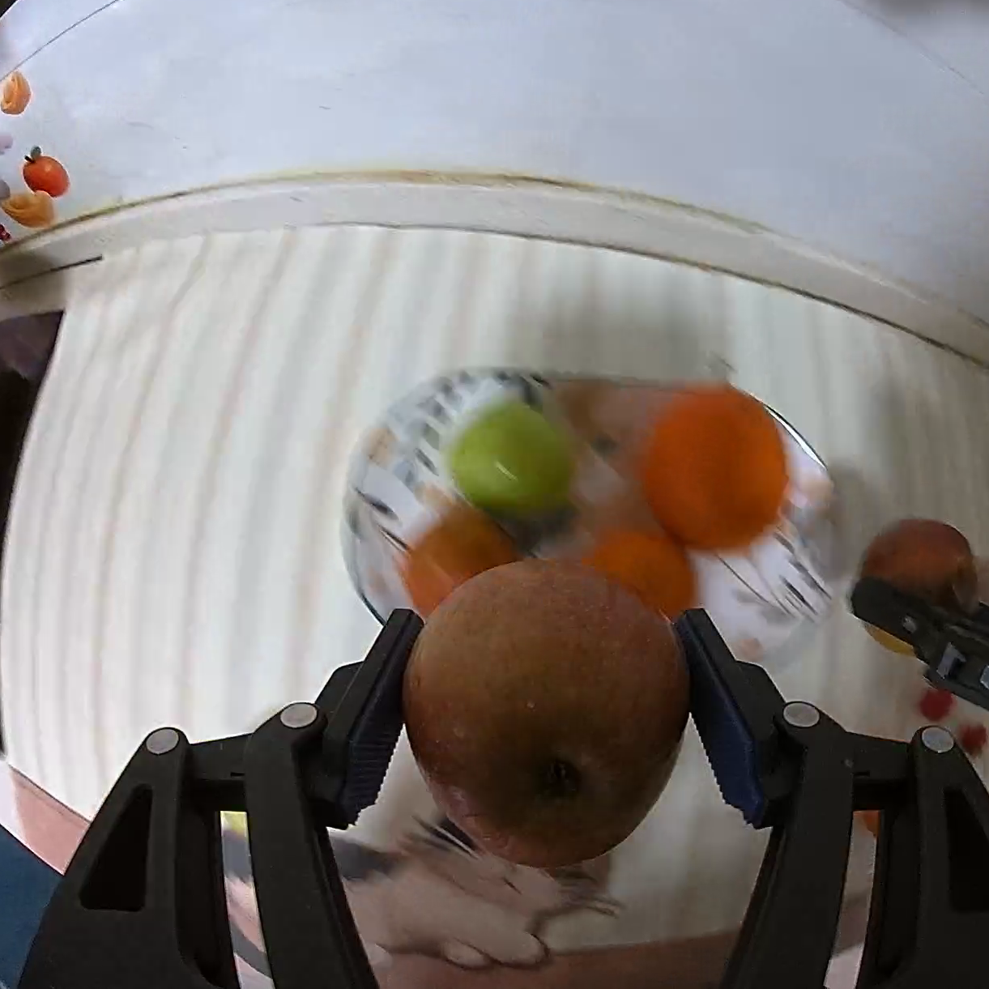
With sorted(objs, key=lambda o: -o.x), would the small orange fruit at [715, 453] appear before or after a detection at the image's centre column?
(A) before (B) after
A

Suppose a calibration error shifted a marker from the brownish-red apple at [544, 687] to the small orange fruit at [715, 453]. In which direction is the shift, right or left?
(A) left (B) right
B

